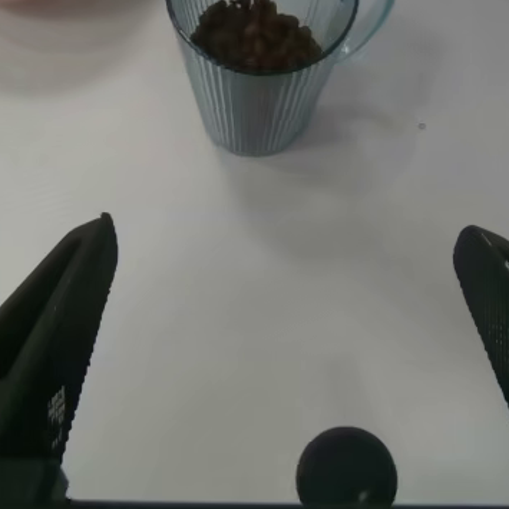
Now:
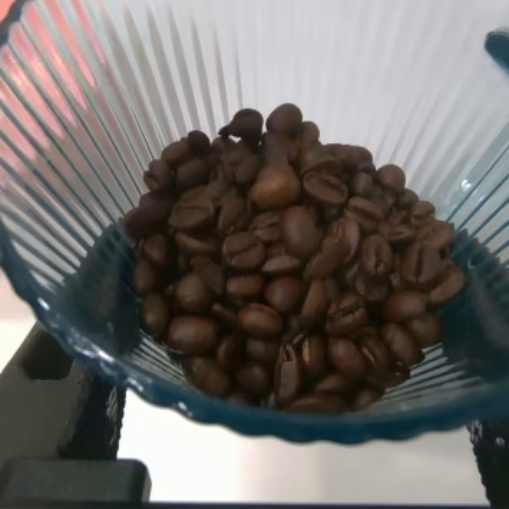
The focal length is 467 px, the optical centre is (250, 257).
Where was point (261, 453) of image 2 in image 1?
[238, 162]
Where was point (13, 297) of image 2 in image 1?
[119, 86]
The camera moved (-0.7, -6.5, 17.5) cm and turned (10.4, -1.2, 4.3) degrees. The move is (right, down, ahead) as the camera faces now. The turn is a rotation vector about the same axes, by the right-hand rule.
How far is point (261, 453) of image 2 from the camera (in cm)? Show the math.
Same point in image 1: (238, 162)
Lens distortion: small
With the camera's turn undone = (238, 162) rotated by (-10.4, 1.2, -4.3) degrees = (244, 249)
Disparity in y = 249 - 453 = -204 px
Pixels from centre = 249 - 257 = -8 px
Depth = (focal length × move down - pixels from centre × move ahead) / disparity = (467 × (-6.5) - (-8) × 17.5) / (-204) = (-3035.5 - (-140)) / (-204) = -2895.5 / (-204) = 14.2 cm
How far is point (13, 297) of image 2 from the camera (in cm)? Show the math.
Same point in image 1: (119, 86)
Lens distortion: small
With the camera's turn undone = (119, 86) rotated by (-10.4, 1.2, -4.3) degrees = (126, 187)
Disparity in x = 126 - 13 = 113 px
Pixels from centre = 126 - 250 = -124 px
Depth = (focal length × move right - pixels from centre × move ahead) / disparity = (467 × (-0.7) - (-124) × 17.5) / 113 = (-326.9 - (-2170)) / 113 = 1843.1 / 113 = 16.3 cm
